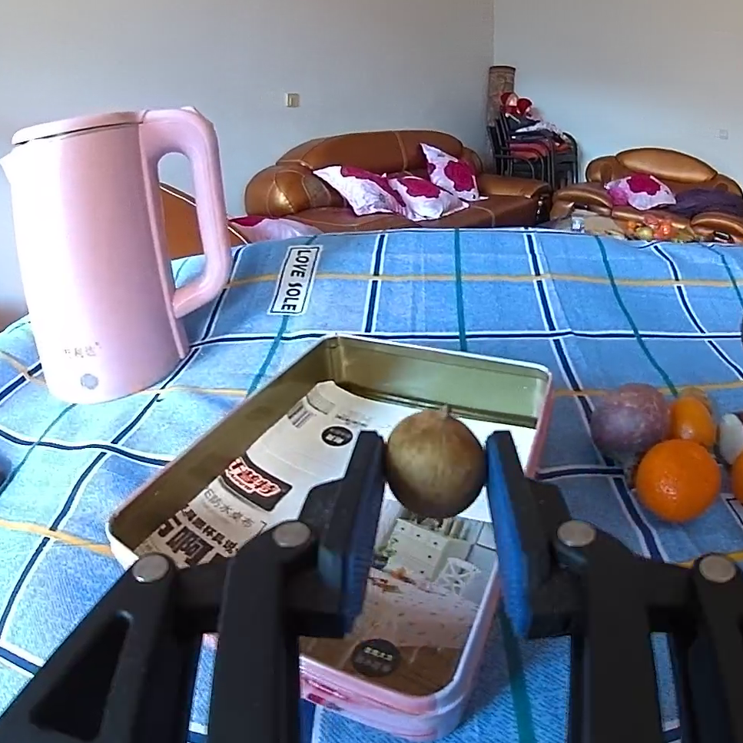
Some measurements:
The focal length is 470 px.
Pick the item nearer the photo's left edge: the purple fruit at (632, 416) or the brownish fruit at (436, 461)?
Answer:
The brownish fruit.
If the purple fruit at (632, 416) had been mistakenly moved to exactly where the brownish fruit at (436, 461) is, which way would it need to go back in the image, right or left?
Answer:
Right.
